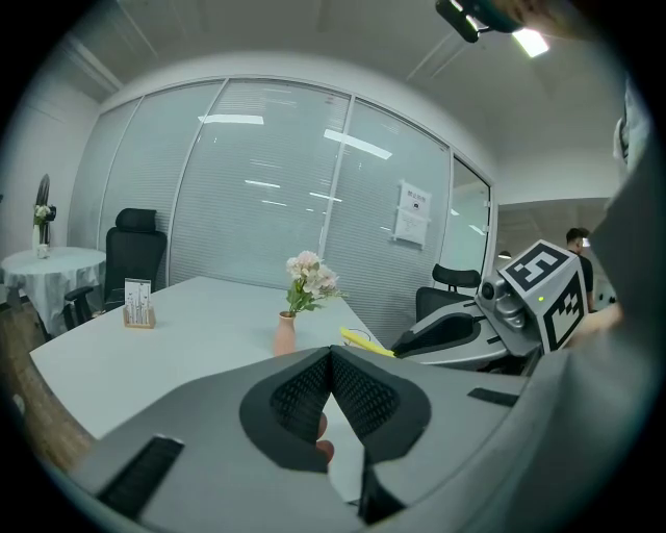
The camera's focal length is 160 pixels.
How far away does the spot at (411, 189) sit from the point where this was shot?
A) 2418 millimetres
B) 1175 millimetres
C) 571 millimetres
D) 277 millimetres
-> B)
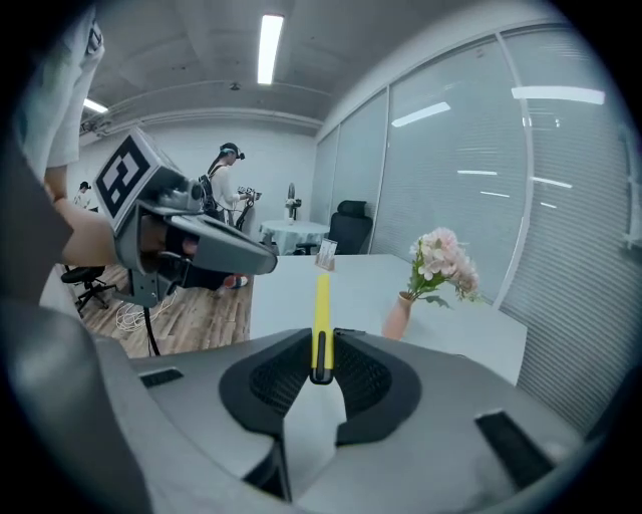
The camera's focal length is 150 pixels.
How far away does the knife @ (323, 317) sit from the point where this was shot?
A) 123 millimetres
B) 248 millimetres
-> A)
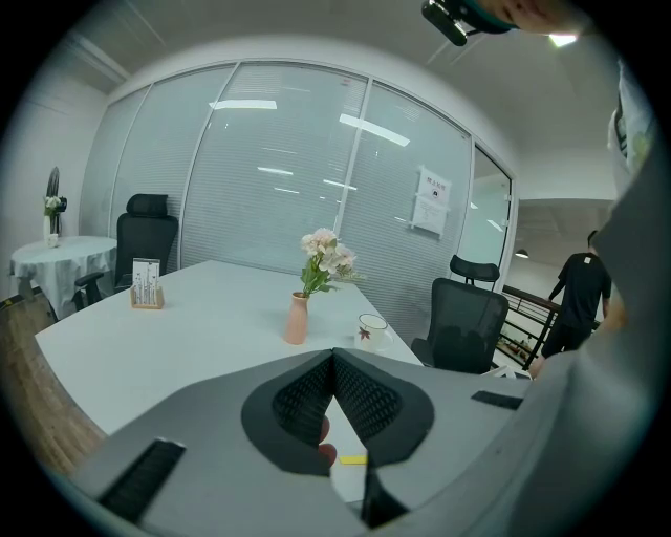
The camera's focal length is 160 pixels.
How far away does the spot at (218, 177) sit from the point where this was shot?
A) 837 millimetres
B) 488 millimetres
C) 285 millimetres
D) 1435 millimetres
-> A)
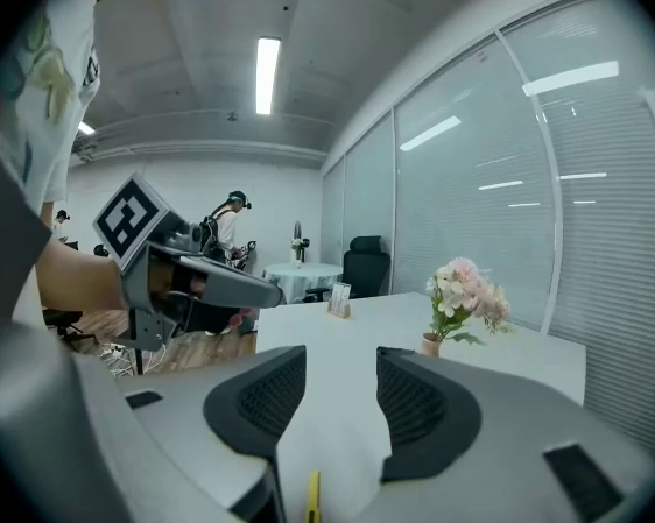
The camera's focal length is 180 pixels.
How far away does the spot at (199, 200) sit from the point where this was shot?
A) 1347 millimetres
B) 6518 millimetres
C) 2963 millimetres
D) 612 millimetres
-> C)
